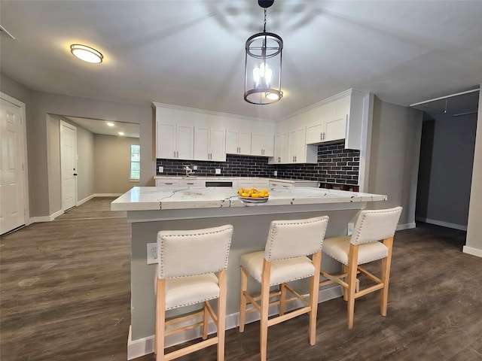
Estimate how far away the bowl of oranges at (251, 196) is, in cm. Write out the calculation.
Endpoints: (237, 194), (269, 195)
Physical span ≈ 20.3 cm
Span in pixels = √((269 − 237)² + (195 − 194)²) = 32 px
Focal length ≈ 210 px
Distance = focal length × physical span ÷ span in pixels = 210 × 20.3 ÷ 32 = 133.2 cm
